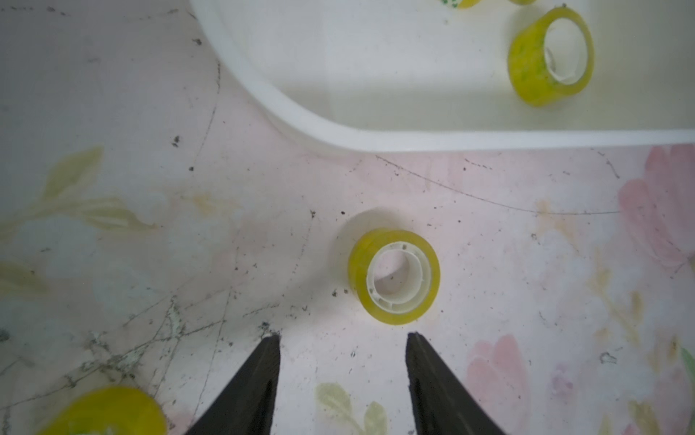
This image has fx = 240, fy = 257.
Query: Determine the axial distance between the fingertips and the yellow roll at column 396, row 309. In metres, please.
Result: 0.029 metres
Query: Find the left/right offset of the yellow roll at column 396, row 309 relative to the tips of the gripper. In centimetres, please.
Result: 2.7 centimetres to the right
